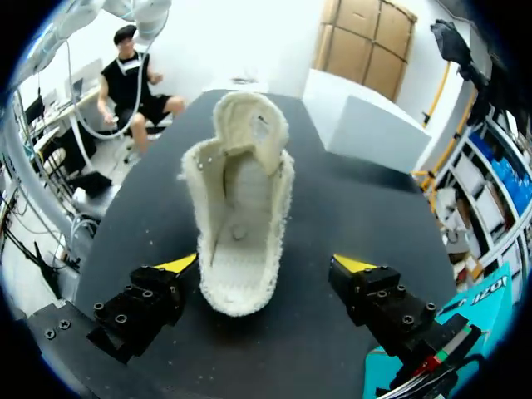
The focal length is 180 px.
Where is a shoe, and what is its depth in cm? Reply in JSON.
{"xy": [237, 172], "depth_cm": 26.7}
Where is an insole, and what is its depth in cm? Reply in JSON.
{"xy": [238, 259], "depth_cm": 17.8}
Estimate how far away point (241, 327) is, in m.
0.136
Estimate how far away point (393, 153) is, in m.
0.347
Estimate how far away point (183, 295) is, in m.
0.080
